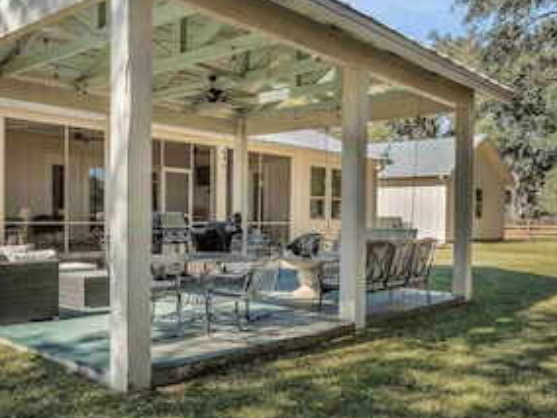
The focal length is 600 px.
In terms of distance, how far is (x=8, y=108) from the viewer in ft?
36.4

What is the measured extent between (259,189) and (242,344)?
1226 cm

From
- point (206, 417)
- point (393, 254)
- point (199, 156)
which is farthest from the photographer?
point (199, 156)

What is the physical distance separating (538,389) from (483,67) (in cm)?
1808

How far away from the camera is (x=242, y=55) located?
8370mm

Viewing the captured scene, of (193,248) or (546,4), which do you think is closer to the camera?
(193,248)

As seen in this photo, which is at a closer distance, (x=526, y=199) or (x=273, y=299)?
(x=273, y=299)

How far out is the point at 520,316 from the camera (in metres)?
7.43

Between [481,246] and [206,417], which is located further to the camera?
[481,246]

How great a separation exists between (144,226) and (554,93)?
25646 mm

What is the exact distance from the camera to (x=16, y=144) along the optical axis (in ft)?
44.9

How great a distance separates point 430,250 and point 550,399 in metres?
3.66

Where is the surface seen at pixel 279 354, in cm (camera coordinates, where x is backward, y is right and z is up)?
(-544, 1, -134)

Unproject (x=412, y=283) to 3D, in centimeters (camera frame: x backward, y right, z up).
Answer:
(-797, 181, -101)

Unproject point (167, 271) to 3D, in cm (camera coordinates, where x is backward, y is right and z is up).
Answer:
(-769, -144, -82)

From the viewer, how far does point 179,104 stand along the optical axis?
1075 centimetres

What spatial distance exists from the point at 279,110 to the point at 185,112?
1738 mm

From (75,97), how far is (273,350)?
19.0 feet

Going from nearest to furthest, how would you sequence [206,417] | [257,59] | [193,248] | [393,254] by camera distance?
[206,417] < [393,254] < [257,59] < [193,248]

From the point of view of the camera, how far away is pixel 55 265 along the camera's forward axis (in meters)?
6.41

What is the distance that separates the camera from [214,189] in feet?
51.5

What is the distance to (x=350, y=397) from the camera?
429cm

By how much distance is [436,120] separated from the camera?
1608 inches
